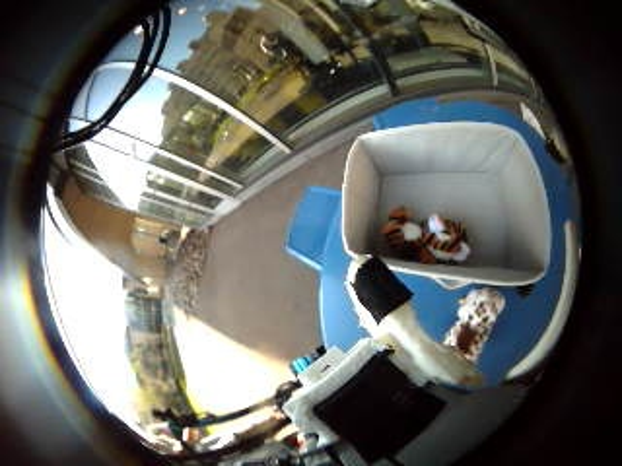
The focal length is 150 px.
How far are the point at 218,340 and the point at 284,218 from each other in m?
2.797

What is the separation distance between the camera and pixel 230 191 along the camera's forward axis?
93.69 inches

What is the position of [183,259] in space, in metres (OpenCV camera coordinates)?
(-4.400, 1.072, 4.137)

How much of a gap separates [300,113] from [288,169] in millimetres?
720

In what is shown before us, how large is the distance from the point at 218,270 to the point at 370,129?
132.87 inches

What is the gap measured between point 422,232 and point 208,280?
3890 mm

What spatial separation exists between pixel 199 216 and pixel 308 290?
11.144ft

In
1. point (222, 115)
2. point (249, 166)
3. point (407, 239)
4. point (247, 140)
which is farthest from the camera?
point (249, 166)

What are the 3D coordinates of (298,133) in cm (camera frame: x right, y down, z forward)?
(-12.1, -107.9, 148.4)

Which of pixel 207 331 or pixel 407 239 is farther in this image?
pixel 207 331

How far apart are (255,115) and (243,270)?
2012 mm

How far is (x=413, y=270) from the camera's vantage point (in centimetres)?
15.4

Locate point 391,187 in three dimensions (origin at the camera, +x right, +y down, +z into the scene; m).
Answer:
(0.203, -0.102, 0.328)

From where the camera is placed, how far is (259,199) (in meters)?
2.244

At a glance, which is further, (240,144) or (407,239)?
(240,144)

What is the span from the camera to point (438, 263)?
19.4cm

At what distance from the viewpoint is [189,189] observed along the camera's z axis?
220.1 centimetres

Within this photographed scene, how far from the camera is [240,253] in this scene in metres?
2.225

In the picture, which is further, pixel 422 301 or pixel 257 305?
pixel 257 305

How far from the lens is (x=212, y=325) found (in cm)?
240.9

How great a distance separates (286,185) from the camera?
1895 mm

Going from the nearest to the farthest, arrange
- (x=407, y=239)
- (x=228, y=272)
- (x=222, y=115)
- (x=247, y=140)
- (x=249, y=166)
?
(x=407, y=239) < (x=222, y=115) < (x=247, y=140) < (x=249, y=166) < (x=228, y=272)

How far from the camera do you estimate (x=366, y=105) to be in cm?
102.3
